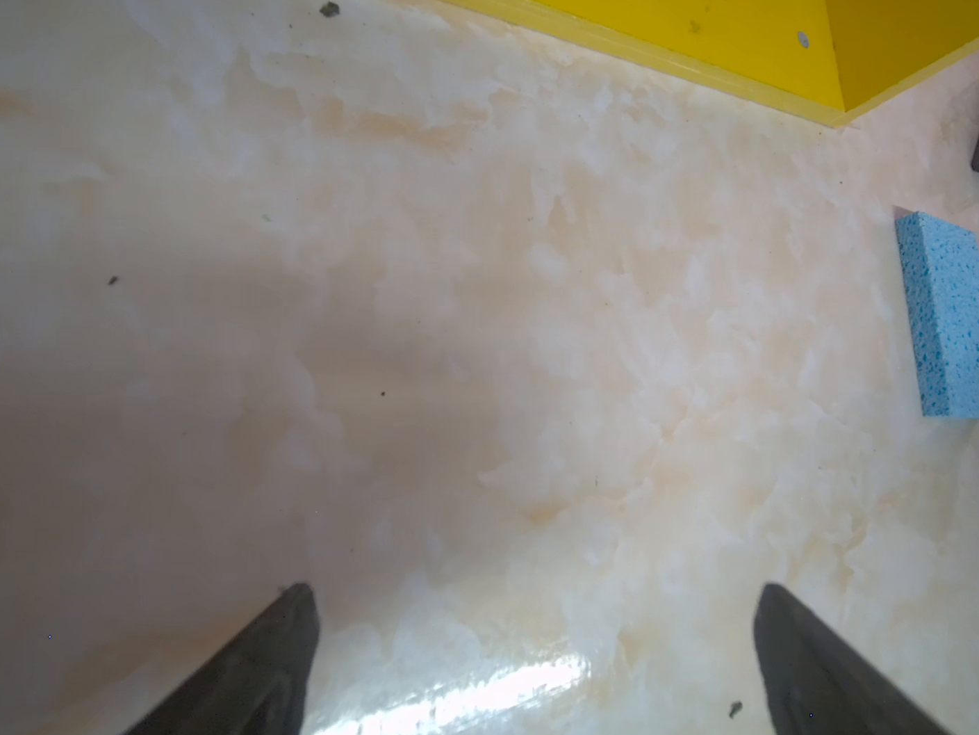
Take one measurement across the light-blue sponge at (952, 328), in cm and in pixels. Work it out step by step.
True size ≈ 11.9 cm
Endpoints: (936, 218), (965, 417)
Size in the image = √((965 − 936)² + (417 − 218)²) = 201 px
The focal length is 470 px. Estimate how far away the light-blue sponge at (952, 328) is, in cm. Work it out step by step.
Distance from the camera = focal length × true size ÷ size in the image = 470 × 11.9 ÷ 201 = 27.8 cm
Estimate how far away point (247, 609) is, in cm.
12.1
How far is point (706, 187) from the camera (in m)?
0.226
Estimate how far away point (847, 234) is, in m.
0.276
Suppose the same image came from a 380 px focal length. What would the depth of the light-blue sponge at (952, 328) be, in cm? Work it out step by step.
Distance from the camera = focal length × true size ÷ size in the image = 380 × 11.9 ÷ 201 = 22.5 cm
